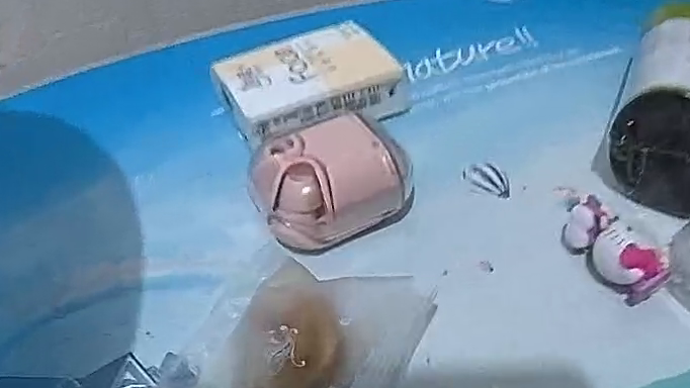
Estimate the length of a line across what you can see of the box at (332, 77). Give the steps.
Real size ≈ 6.6 cm
Edges: (227, 105), (398, 61)
Size in pixels = √((398 − 227)² + (105 − 61)²) = 177 px
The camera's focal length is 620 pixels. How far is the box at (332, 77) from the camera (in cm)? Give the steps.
Distance from the camera = focal length × real size / size in pixels = 620 × 6.6 / 177 = 23.1 cm
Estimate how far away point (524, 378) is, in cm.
16.2
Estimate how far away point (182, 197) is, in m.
0.22
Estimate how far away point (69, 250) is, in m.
0.21
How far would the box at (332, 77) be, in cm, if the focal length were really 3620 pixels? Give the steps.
Distance from the camera = focal length × real size / size in pixels = 3620 × 6.6 / 177 = 135.0 cm
